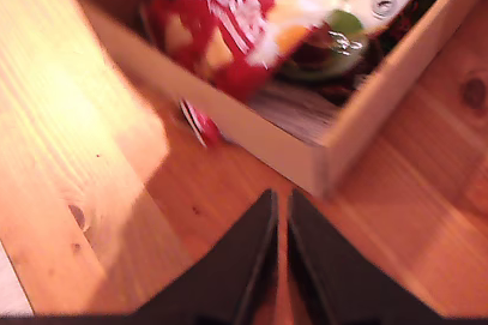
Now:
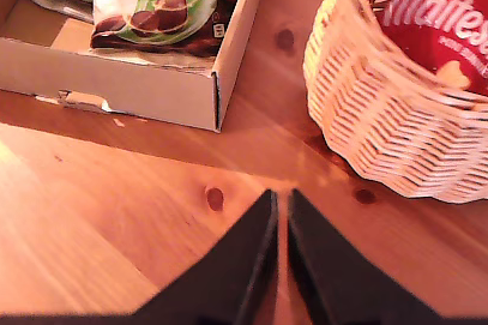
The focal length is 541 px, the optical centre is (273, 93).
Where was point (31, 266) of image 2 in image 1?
out of view
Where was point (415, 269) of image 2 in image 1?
out of view
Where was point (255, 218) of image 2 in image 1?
on the gripper
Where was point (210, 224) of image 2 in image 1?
out of view
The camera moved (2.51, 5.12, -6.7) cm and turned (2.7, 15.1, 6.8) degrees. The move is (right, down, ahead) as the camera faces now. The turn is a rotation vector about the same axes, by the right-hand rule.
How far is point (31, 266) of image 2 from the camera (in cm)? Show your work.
In image 1: out of view, so can't triangulate
Estimated depth ≈ 32.4 cm
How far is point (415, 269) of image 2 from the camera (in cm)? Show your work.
In image 1: out of view, so can't triangulate
Estimated depth ≈ 34.2 cm
